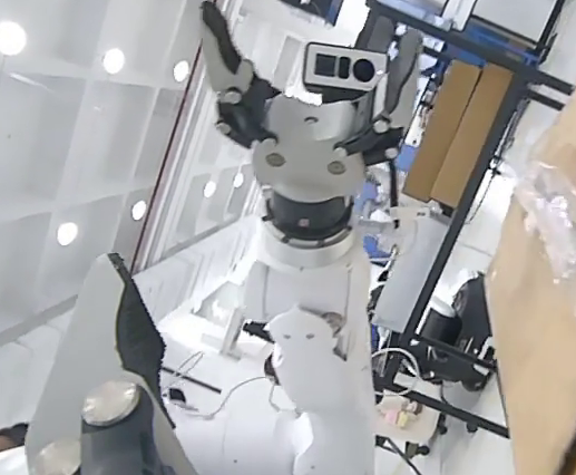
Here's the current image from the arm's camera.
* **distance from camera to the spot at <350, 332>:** 44.7 cm
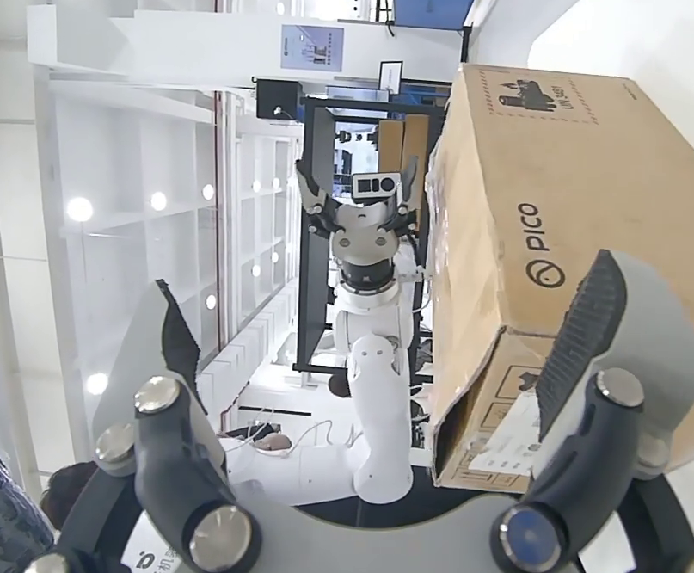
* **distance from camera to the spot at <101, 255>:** 430.7 cm
